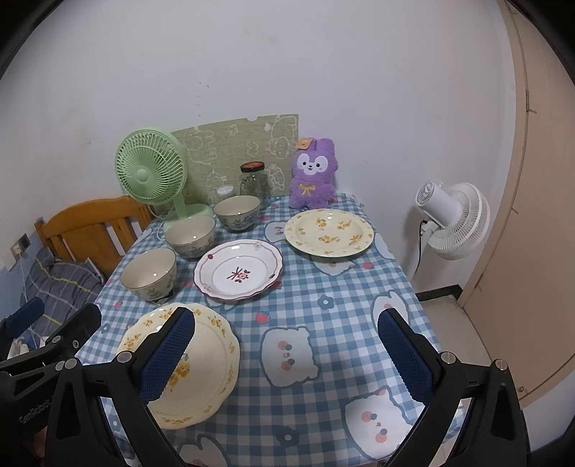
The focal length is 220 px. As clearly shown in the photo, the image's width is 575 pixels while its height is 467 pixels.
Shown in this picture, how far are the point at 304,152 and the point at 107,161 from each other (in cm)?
73.0

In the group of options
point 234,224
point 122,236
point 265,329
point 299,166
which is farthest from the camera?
point 122,236

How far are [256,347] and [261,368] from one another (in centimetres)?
3.7

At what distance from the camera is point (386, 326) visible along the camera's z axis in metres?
0.10

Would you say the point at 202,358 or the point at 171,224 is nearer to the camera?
the point at 202,358

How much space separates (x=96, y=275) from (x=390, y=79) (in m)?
1.48

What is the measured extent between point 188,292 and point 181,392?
211 millimetres

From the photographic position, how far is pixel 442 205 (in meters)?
0.57

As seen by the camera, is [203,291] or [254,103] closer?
[203,291]

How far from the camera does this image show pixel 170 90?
495mm

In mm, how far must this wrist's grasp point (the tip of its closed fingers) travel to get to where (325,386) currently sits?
201

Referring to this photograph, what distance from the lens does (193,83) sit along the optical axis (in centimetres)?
49.5

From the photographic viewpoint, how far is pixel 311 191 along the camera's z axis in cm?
61.1

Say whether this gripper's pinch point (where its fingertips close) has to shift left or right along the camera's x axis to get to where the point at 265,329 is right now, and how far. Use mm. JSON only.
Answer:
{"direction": "left", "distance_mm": 35}

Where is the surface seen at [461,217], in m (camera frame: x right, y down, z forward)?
(0.579, -0.097, 0.556)

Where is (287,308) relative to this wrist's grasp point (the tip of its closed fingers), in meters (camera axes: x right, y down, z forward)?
(0.001, 0.069, 0.238)

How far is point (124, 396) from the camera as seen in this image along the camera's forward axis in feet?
0.14

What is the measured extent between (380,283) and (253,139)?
0.55 meters

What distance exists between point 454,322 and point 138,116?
1.83 metres

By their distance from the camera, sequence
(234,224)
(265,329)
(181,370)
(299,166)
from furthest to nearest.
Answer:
(299,166), (234,224), (265,329), (181,370)

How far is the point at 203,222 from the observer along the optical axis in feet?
1.71

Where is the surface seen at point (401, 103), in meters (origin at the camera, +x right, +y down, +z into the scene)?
(0.387, -0.481, 0.552)

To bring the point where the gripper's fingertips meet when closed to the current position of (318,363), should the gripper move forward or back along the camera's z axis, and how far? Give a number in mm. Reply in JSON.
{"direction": "forward", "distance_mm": 152}

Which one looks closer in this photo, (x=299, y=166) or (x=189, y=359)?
(x=189, y=359)

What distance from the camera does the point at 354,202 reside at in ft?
2.22

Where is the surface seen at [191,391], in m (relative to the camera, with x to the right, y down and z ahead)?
(-0.131, 0.201, 0.239)

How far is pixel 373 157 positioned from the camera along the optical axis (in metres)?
0.67
